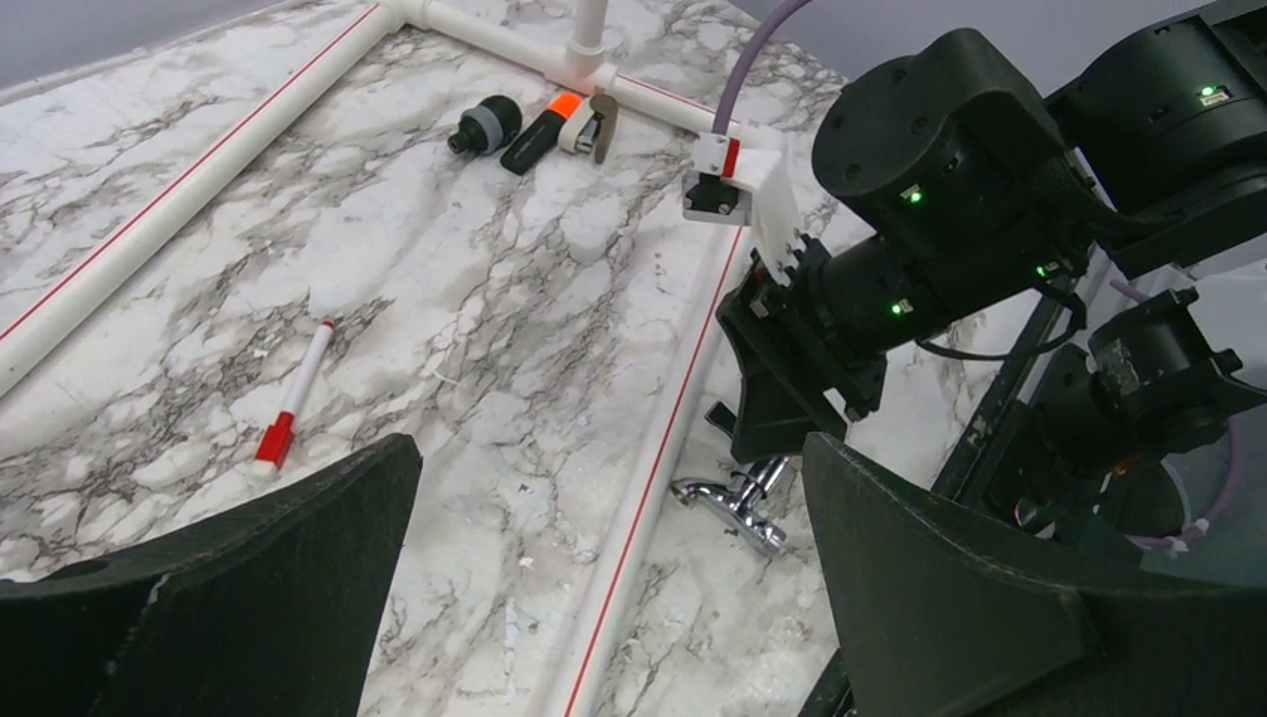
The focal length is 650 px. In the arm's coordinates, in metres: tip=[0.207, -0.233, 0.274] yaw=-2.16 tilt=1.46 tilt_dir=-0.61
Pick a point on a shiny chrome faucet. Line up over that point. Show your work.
Shiny chrome faucet: at (732, 499)
Going straight down, the gripper lands at: (537, 653)
Gap right in the picture ≈ 0.117 m
Gap up in the picture ≈ 0.094 m
Picture right, in the arm's axes = (cos(yaw), sin(yaw)) = (cos(-2.16), sin(-2.16)) = (-0.556, -0.831)
Picture up, in the arm's axes = (-sin(yaw), cos(yaw)) = (0.831, -0.556)
Move = gap right × picture right + gap up × picture up = 0.117 × (-0.556, -0.831) + 0.094 × (0.831, -0.556) = (0.013, -0.149) m
New position = tip + move = (0.207, -0.233) + (0.013, -0.149) = (0.220, -0.382) m
Distance to move = √(0.013² + (-0.149)²) = 0.150 m
Lined up to begin with (within 0.02 m)? 0.150 ≥ 0.02, so no
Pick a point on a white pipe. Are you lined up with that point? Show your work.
White pipe: at (85, 287)
Going straight down, the gripper lands at: (537, 653)
Gap right in the picture ≈ -0.303 m
Gap up in the picture ≈ 0.202 m
Picture right, in the arm's axes = (cos(yaw), sin(yaw)) = (cos(-2.16), sin(-2.16)) = (-0.556, -0.831)
Picture up, in the arm's axes = (-sin(yaw), cos(yaw)) = (0.831, -0.556)
Move = gap right × picture right + gap up × picture up = -0.303 × (-0.556, -0.831) + 0.202 × (0.831, -0.556) = (0.336, 0.139) m
New position = tip + move = (0.207, -0.233) + (0.336, 0.139) = (0.543, -0.094) m
Distance to move = √(0.336² + 0.139²) = 0.364 m
Lined up (within 0.02 m)? 0.364 ≥ 0.02, so no
